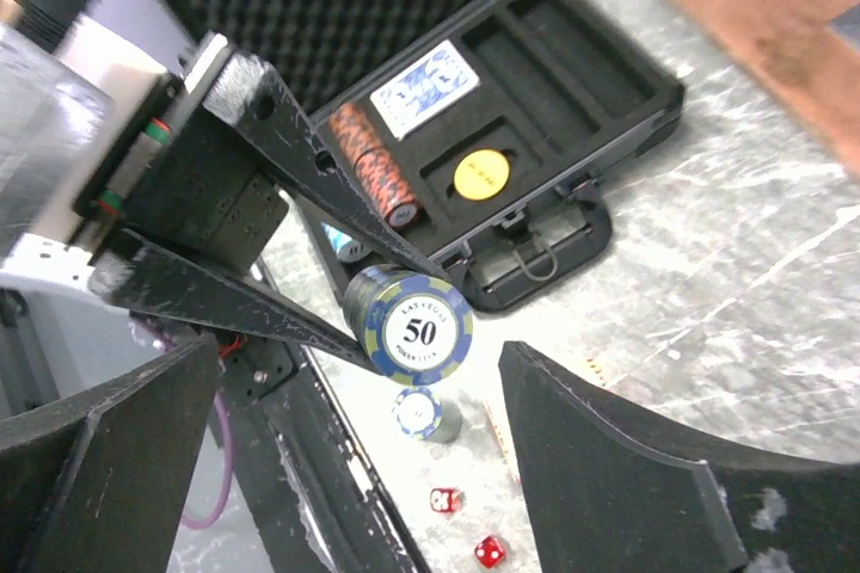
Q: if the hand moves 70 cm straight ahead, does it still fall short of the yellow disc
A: no
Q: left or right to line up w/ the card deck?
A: right
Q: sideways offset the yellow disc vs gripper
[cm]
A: right 9.7 cm
